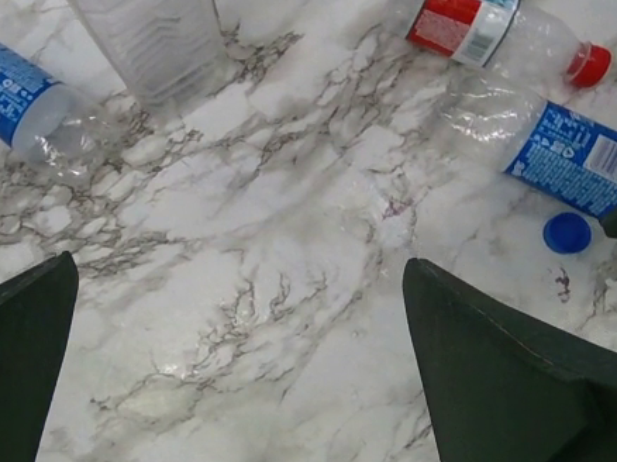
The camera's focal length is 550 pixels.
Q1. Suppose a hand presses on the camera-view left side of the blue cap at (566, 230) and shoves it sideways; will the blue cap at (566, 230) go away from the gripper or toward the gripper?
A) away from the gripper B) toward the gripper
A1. A

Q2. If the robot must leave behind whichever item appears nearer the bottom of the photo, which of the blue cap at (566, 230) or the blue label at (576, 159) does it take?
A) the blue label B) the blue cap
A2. A

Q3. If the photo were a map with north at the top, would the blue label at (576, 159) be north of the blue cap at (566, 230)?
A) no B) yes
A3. B

